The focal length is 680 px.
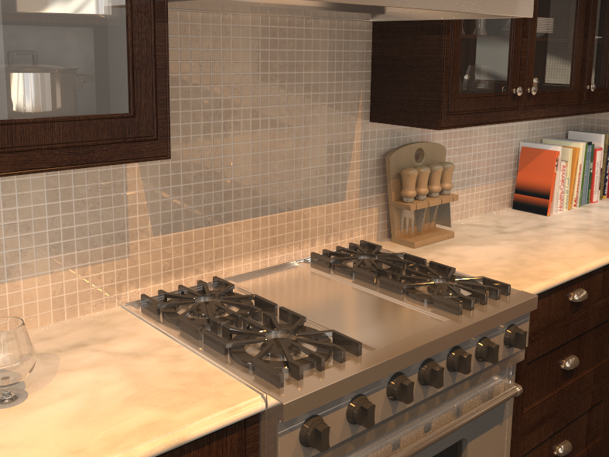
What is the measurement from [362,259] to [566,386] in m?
0.83

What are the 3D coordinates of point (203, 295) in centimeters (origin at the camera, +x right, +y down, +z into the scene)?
(-27, 18, 187)

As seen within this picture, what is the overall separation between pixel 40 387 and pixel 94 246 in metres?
0.43

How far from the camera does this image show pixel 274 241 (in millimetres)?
2129

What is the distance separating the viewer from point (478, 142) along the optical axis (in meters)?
2.73

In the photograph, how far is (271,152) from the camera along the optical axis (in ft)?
6.72

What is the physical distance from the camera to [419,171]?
2.34 m

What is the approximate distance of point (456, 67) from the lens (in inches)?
81.6

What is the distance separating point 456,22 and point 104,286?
50.1 inches

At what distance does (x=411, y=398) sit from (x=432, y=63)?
1.02 m

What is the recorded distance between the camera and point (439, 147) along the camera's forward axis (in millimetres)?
2476

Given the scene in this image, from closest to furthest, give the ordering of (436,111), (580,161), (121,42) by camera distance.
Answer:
(121,42) < (436,111) < (580,161)

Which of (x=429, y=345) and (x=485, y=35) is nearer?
(x=429, y=345)

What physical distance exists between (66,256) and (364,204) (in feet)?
3.43

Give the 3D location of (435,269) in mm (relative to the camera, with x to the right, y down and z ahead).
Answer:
(400, 125, 2102)

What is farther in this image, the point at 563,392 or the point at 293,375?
the point at 563,392

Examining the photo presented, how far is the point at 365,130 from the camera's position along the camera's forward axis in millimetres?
2293

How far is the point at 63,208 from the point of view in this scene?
167 centimetres

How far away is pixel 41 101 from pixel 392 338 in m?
0.93

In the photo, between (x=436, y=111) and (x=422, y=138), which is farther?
(x=422, y=138)

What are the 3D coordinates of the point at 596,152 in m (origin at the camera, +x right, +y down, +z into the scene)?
(1.31, -0.34, 3.02)

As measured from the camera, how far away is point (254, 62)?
194 centimetres

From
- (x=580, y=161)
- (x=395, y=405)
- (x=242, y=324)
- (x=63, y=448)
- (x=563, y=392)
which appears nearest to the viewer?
(x=63, y=448)
